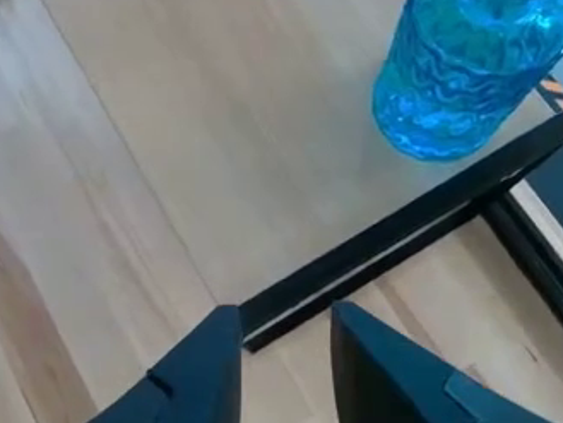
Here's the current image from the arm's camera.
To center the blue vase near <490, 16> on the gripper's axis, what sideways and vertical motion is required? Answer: right: 7.8cm and up: 5.9cm
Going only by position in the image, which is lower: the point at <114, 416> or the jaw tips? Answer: the point at <114, 416>
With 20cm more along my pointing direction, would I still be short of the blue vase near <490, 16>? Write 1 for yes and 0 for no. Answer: 0
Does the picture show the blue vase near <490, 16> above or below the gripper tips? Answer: above
